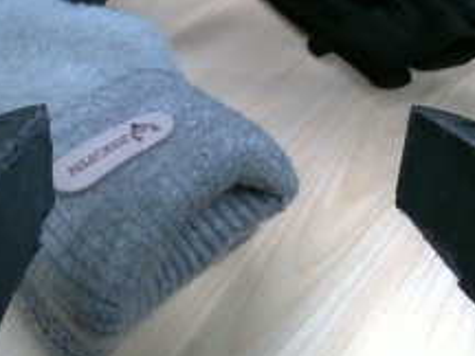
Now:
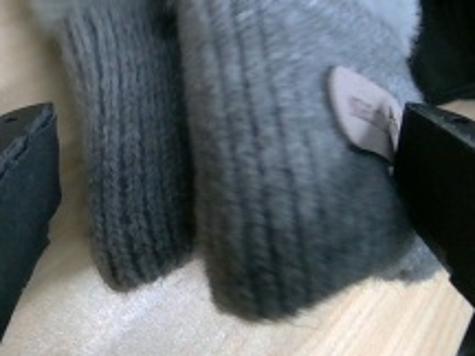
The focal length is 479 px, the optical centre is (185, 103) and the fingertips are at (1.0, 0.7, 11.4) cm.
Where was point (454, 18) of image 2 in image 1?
[405, 14]
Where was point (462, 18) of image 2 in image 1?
[412, 11]
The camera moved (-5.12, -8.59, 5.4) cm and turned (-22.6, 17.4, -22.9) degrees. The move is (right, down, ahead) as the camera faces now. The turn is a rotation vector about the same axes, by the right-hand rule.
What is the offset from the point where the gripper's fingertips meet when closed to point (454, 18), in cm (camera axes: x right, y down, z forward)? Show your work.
Match in image 1: (405, 14)
Lens distortion: small
Corrected for the turn = (405, 14) rotated by (22.6, -17.4, 22.9) degrees = (319, -110)
Parallax in x = 319 - 454 = -135 px
Pixels from centre = 319 - 185 = 134 px
Depth = (focal length * move right - pixels from centre * move ahead) / parallax = (479 * (-5.12) - 134 * 5.4) / (-135) = (-2452.48 - 723.6) / (-135) = -3176.08 / (-135) = 23.5 cm
Right of the camera = (x - centre x) * depth / focal length = (454 - 185) * 23.5 / 479 = 13.2 cm
Down from the camera = (y - centre y) * depth / focal length = (18 - 103) * 23.5 / 479 = -4.2 cm
Offset = (right, down, depth) - fingertips = (13.2, -4.2, 23.5) - (1.0, 0.7, 11.4) = (12.2, -4.9, 12.1) cm
Would closing now pinch that exact spot? no
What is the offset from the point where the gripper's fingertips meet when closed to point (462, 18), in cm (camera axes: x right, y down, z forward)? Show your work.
Match in image 1: (412, 11)
Lens distortion: small
Corrected for the turn = (412, 11) rotated by (22.6, -17.4, 22.9) degrees = (326, -110)
Parallax in x = 326 - 462 = -136 px
Pixels from centre = 326 - 185 = 141 px
Depth = (focal length * move right - pixels from centre * move ahead) / parallax = (479 * (-5.12) - 141 * 5.4) / (-136) = (-2452.48 - 761.4) / (-136) = -3213.88 / (-136) = 23.6 cm
Right of the camera: about 13.8 cm
Down from the camera: about -4.2 cm
Offset = (right, down, depth) - fingertips = (13.8, -4.2, 23.6) - (1.0, 0.7, 11.4) = (12.8, -4.9, 12.2) cm
Would closing now pinch that exact spot? no
